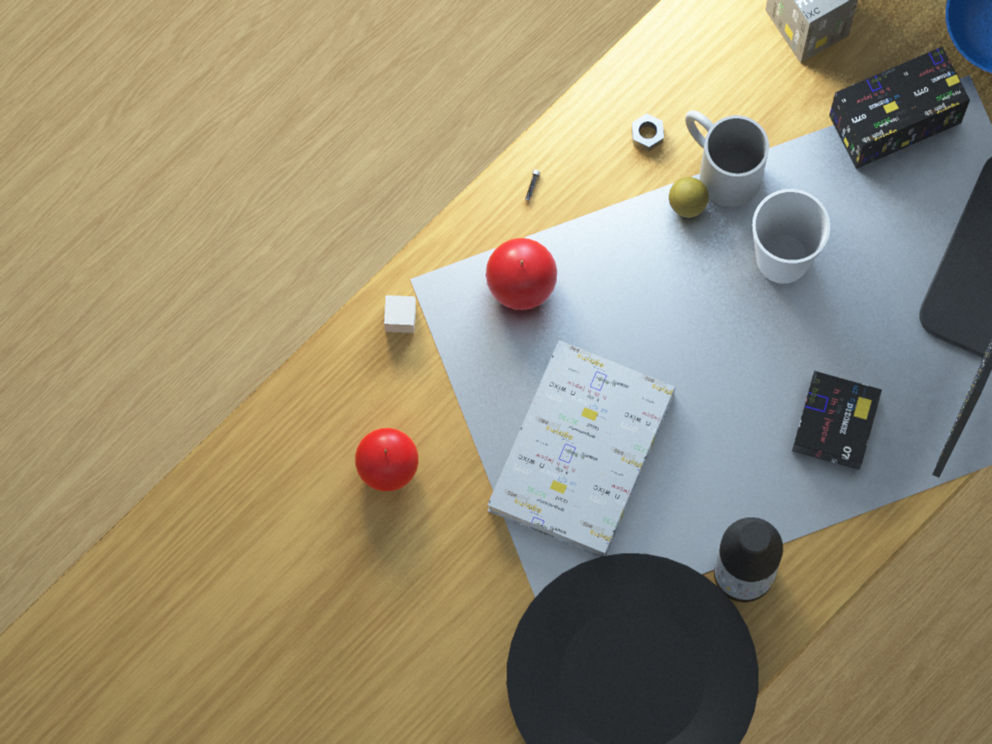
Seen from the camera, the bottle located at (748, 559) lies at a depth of 3.53 meters.
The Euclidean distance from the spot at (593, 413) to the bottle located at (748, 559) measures 0.26 meters.
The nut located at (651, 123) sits 3.79 meters from the camera.
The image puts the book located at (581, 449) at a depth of 3.67 meters.
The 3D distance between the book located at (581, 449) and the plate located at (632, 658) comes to 0.22 meters.
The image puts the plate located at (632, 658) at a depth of 3.64 meters.
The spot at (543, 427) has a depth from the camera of 3.68 meters.
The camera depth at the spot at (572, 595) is 3.65 meters.
